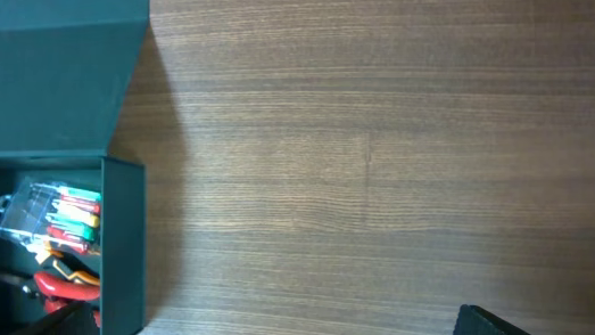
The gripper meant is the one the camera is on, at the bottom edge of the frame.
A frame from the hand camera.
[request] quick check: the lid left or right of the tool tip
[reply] left
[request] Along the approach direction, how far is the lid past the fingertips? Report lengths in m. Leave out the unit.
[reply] 0.291
